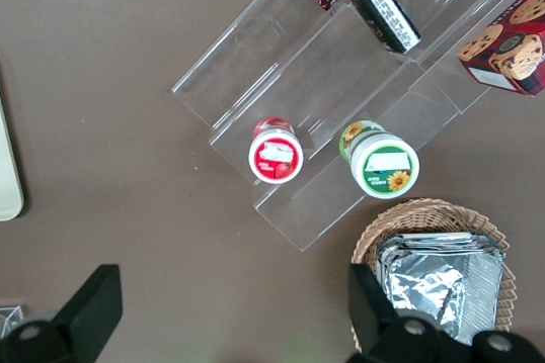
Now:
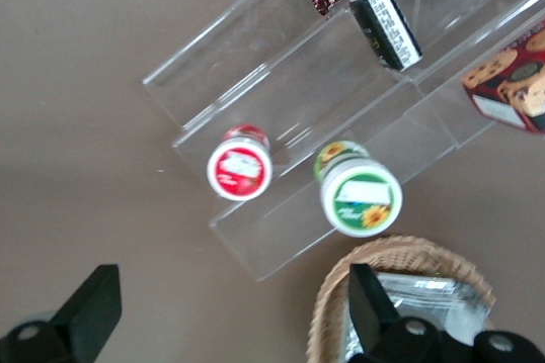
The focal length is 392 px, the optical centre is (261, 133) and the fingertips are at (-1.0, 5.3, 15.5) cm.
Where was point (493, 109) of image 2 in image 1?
[488, 77]
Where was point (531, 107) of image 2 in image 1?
[518, 73]
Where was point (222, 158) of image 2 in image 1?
[260, 148]
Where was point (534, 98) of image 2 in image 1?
[520, 65]
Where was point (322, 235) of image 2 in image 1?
[353, 203]
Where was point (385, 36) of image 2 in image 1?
[387, 26]
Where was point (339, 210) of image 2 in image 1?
[368, 179]
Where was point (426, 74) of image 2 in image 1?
[427, 53]
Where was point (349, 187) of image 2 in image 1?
[374, 159]
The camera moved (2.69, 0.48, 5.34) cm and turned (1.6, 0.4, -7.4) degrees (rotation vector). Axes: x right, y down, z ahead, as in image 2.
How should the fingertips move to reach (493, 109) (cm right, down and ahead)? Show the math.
Same point in image 1: (488, 77)
Lens distortion: small
Without the rotation = (488, 77) rotated by (-1.6, -0.4, 7.4) degrees = (488, 118)
Parallax in y = 118 - 109 = 9 px, too small to triangulate
Estimated depth ≈ 30.5 cm
Right of the camera ≈ 18.3 cm
Down from the camera ≈ -1.8 cm
From the fingertips = (right, down, depth) - fingertips = (18.3, -1.8, 30.5) - (-1.0, 5.3, 15.5) = (19.3, -7.1, 15.0) cm
Between the fingers? no
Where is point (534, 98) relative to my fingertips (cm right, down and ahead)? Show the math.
Same point in image 1: (520, 65)
Lens distortion: small
Without the rotation = (520, 65) rotated by (-1.6, -0.4, 7.4) degrees = (521, 110)
Parallax in x = 521 - 534 = -13 px
Pixels from centre = 521 - 261 = 260 px
Depth = (focal length * move right - pixels from centre * move ahead) / parallax = (392 * 2.69 - 260 * 5.34) / (-13) = (1054.48 - 1388.4) / (-13) = -333.92 / (-13) = 25.7 cm
Right of the camera ≈ 18.1 cm
Down from the camera ≈ -2.3 cm
From the fingertips = (right, down, depth) - fingertips = (18.1, -2.3, 25.7) - (-1.0, 5.3, 15.5) = (19.1, -7.6, 10.2) cm
Between the fingers? no
